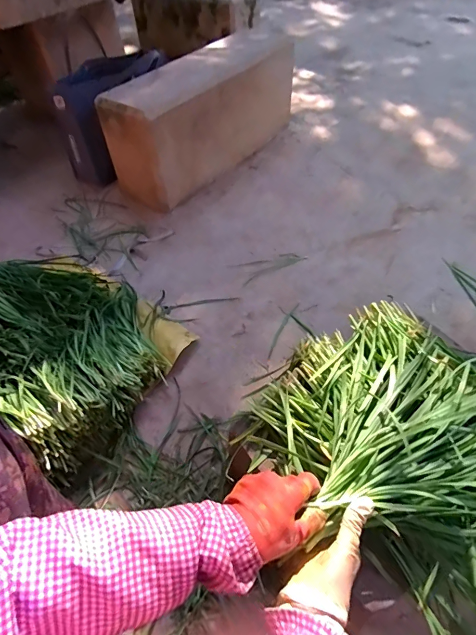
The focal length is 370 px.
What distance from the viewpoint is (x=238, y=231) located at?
1.137 metres

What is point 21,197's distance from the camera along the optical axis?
1201 mm

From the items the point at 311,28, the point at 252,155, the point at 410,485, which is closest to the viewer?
the point at 410,485

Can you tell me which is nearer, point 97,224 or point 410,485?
point 410,485

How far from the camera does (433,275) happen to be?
1.009 metres

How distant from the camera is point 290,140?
1.405 metres

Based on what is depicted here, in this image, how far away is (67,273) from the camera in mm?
1011

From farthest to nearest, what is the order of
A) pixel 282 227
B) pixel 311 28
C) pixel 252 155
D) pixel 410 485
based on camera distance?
1. pixel 311 28
2. pixel 252 155
3. pixel 282 227
4. pixel 410 485

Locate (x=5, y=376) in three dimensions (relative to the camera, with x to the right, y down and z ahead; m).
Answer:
(-0.437, 0.110, 0.685)

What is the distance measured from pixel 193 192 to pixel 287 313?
56.6 centimetres

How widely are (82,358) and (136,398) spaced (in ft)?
0.447

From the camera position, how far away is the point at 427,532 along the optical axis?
1.493 ft

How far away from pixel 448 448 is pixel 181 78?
116.9 centimetres

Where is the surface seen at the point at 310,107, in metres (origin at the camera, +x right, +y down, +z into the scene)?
(0.313, -0.906, 1.564)

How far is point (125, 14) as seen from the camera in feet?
7.065

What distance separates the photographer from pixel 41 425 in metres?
0.621

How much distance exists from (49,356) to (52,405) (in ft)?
0.405

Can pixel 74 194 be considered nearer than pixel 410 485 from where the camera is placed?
No

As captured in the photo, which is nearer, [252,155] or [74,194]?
[74,194]

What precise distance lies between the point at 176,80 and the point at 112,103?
22.3cm

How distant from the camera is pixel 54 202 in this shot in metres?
1.208

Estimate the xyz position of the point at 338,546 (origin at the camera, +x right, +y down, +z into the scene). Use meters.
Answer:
(0.105, 0.240, 0.390)

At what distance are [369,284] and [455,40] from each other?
182.3 cm
